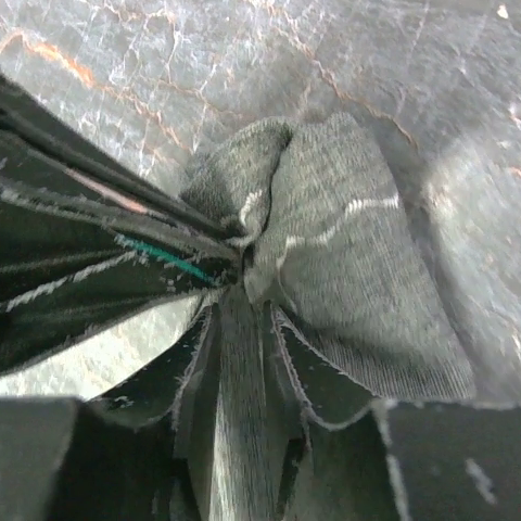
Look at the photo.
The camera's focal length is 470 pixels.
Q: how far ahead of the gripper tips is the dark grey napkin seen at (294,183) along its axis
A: 0.015 m.
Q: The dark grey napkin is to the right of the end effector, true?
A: Yes.
